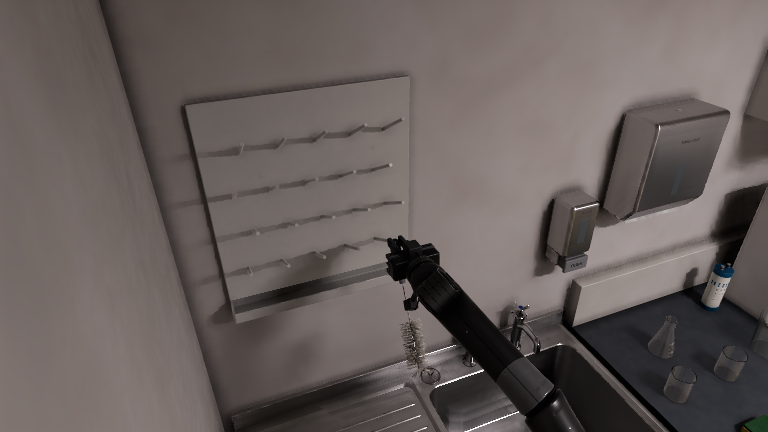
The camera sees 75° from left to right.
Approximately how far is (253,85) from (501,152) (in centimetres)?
69.8

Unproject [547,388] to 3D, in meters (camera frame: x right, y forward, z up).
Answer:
(0.290, 0.883, -0.306)

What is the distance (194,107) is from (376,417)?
1056 millimetres

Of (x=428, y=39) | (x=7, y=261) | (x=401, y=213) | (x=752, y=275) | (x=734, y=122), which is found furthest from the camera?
(x=752, y=275)

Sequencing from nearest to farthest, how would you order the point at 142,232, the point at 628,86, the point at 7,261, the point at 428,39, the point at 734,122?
the point at 7,261, the point at 142,232, the point at 428,39, the point at 628,86, the point at 734,122

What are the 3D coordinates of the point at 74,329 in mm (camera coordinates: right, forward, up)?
(-239, 385, -88)

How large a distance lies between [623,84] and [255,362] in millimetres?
1325

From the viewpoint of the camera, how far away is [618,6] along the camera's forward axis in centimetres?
129.9

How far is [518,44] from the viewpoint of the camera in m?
1.243

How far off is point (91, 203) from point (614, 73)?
1356 mm

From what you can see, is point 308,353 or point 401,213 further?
point 308,353

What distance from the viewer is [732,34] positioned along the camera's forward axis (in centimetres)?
150.0

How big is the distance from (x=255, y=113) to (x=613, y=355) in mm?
1441

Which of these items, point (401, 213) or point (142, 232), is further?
point (401, 213)

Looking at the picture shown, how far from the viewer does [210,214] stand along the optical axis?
1145 millimetres

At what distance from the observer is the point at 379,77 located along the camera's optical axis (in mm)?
1149

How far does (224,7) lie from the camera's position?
0.963m

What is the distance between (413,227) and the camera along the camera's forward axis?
1403 mm

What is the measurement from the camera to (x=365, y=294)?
1458 mm

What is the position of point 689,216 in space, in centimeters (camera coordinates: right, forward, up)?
(114.9, 187.5, -0.2)

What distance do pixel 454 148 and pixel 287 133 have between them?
0.453 metres

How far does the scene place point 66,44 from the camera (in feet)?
1.856

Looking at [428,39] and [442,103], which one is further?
[442,103]
